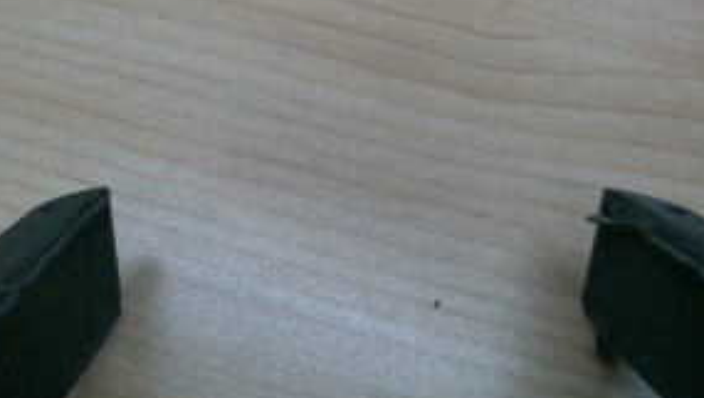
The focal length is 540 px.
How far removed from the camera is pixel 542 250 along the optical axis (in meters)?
0.108

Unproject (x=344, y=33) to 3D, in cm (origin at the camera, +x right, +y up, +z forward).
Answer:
(-0.2, 4.0, 12.8)

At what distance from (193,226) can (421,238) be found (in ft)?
0.146

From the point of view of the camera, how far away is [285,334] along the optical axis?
0.317 ft

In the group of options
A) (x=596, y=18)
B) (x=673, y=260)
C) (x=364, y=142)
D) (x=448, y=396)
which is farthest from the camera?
(x=596, y=18)

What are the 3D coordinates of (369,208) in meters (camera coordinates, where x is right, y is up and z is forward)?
(0.003, -0.002, 0.109)

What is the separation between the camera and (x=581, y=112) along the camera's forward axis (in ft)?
0.404

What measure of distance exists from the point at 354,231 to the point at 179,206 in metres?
0.035

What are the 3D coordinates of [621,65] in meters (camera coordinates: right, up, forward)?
(0.063, 0.031, 0.130)

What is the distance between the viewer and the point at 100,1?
0.127 m

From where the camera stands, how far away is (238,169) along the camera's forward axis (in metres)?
0.110

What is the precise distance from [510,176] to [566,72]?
33 mm

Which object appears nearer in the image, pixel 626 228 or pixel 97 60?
pixel 626 228

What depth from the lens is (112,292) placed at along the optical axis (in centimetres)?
9.1

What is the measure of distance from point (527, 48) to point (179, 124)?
83 mm

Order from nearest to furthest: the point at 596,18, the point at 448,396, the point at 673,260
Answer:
1. the point at 673,260
2. the point at 448,396
3. the point at 596,18

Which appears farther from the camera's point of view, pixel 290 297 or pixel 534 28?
pixel 534 28

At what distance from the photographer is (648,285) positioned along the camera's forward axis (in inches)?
3.03

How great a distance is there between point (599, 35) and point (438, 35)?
0.039m

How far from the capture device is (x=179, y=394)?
91 mm

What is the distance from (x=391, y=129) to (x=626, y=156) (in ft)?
0.164

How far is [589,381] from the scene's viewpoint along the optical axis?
0.321ft

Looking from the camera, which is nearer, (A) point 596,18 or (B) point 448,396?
(B) point 448,396
